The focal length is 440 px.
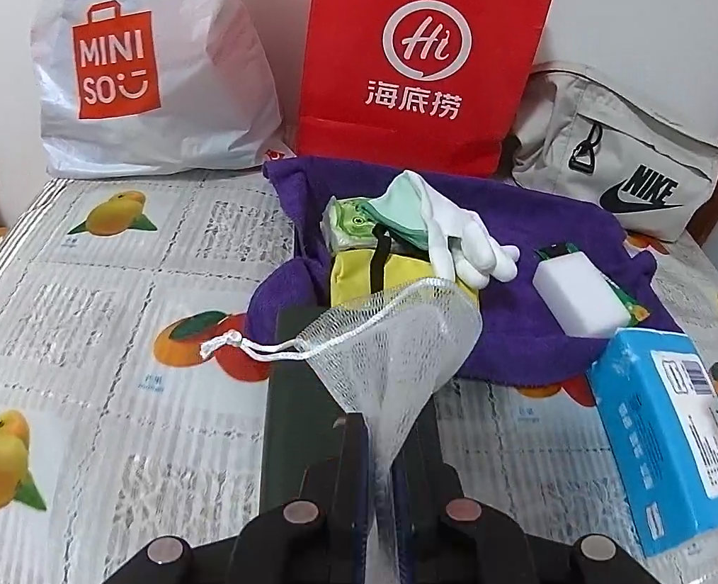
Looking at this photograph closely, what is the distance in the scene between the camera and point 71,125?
32.2cm

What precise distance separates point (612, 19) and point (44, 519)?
76.8 cm

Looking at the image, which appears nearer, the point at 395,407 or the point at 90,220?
the point at 395,407

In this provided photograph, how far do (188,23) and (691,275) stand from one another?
64.8 centimetres

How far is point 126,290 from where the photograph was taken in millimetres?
289

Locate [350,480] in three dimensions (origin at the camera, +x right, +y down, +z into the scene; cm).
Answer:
(-0.2, 3.8, 8.3)

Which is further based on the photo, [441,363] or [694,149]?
[694,149]

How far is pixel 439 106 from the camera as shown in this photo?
1.357ft

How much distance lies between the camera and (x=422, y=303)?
13.1 centimetres

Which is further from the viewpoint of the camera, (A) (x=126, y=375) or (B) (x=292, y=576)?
(A) (x=126, y=375)

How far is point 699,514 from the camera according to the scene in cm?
16.7

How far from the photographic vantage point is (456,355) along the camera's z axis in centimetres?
12.2

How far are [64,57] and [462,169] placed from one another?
0.426m

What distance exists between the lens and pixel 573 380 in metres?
0.299

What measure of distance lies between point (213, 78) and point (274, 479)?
0.310 metres

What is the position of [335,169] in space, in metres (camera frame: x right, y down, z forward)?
(-0.022, -0.112, 0.386)

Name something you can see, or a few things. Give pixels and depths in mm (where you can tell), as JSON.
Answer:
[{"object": "white mesh drawstring pouch", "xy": [391, 341]}, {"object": "red paper bag", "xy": [420, 51], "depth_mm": 373}, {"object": "Miniso bag", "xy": [151, 30], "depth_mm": 266}]

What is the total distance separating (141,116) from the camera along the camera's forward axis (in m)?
0.319
